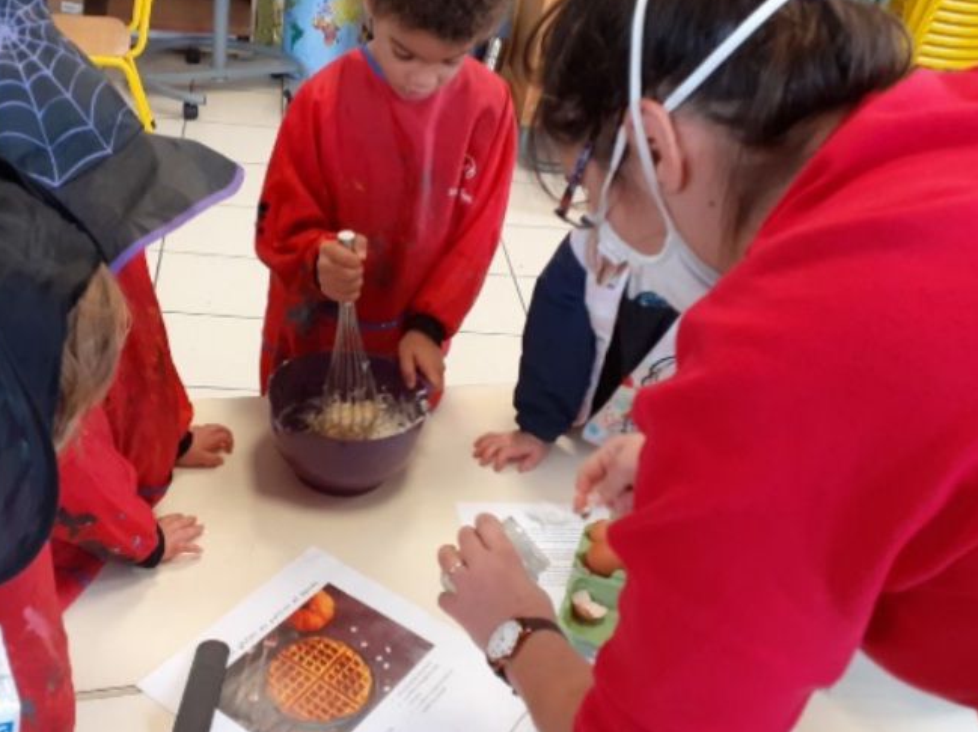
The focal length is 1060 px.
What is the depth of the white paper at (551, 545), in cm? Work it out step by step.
Opposite edges: (458, 505), (564, 596)
Physical size ≈ 15.4 cm
Size in the image = √((564 − 458)² + (596 − 505)²) = 140 px
Depth = focal length × physical size ÷ size in the image = 1060 × 15.4 ÷ 140 = 116.6 cm
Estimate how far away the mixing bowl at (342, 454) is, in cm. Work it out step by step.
Opposite edges: (269, 419), (425, 419)
Physical size ≈ 16.6 cm
Size in the image = 425 − 269 = 156 px
Depth = focal length × physical size ÷ size in the image = 1060 × 16.6 ÷ 156 = 112.8 cm
